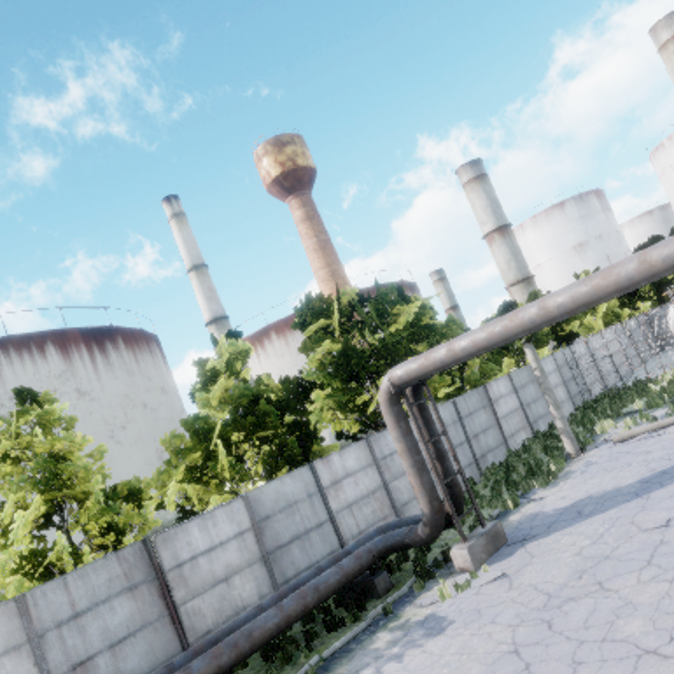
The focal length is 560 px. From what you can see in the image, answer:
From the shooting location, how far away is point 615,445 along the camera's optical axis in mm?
20050

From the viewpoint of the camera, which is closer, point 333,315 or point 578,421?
point 333,315

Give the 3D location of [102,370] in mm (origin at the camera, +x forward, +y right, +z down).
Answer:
(79863, -32590, 5066)

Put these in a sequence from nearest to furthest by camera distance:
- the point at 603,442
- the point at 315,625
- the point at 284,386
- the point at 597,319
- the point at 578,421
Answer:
the point at 315,625 → the point at 603,442 → the point at 284,386 → the point at 578,421 → the point at 597,319

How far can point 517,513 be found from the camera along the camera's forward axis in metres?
16.6

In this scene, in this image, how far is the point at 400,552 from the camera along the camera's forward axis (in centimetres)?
1638

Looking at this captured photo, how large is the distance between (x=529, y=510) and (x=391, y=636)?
693 cm

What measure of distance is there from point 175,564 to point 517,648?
8681 mm

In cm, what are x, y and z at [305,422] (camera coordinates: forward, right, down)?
(2177, -118, 345)

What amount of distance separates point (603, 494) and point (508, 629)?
6.97m

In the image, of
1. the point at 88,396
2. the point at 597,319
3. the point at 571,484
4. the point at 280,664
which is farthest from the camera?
the point at 88,396

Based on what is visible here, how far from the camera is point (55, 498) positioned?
48.6 feet

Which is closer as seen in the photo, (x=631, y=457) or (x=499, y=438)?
(x=631, y=457)

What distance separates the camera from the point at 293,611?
12.3m

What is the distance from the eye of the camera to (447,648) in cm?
988

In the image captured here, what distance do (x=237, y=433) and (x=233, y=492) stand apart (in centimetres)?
275

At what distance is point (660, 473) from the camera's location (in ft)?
48.5

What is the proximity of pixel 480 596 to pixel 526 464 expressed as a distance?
10.7m

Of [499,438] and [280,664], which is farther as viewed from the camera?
[499,438]

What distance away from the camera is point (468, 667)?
29.2ft

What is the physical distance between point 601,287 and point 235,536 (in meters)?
11.2

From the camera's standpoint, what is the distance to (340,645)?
39.1 ft

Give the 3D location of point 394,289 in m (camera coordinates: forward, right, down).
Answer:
(25.09, 2.64, -1.99)
